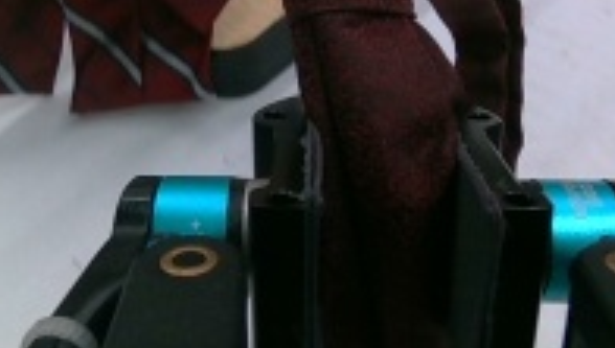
Tell me how far into the scene the dark red strap at 387,136 sits, measured from the camera. Answer in inches. Leave out the unit. Answer: 3.3
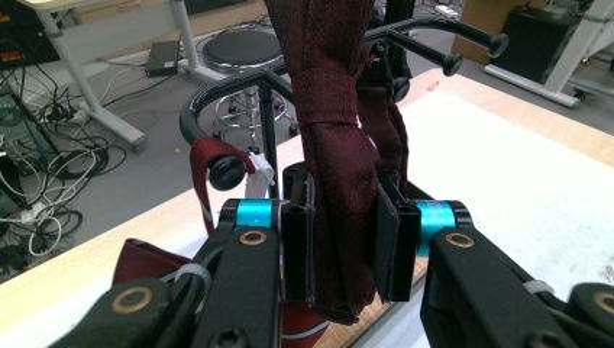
Tell me how far into the scene the dark red woven necktie at 336,131 sits, measured from the camera. Answer in inches. Leave out the unit. Answer: 3.4
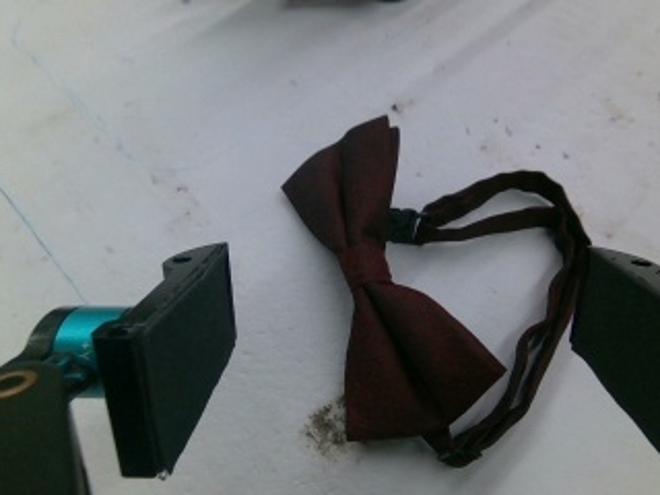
Tell me how far into the scene the counter at 130,124 sits, measured from the camera. Answer in inches. Leave out the unit. Answer: 9.3
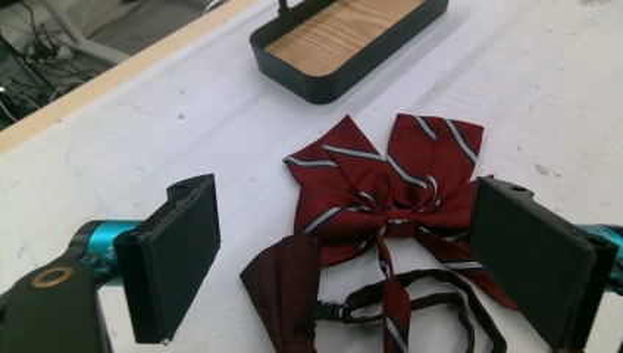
Tell me how far into the scene the small clasp at 331,312 sits, measured from the camera. Answer in inches. Leave out the unit. Answer: 6.7
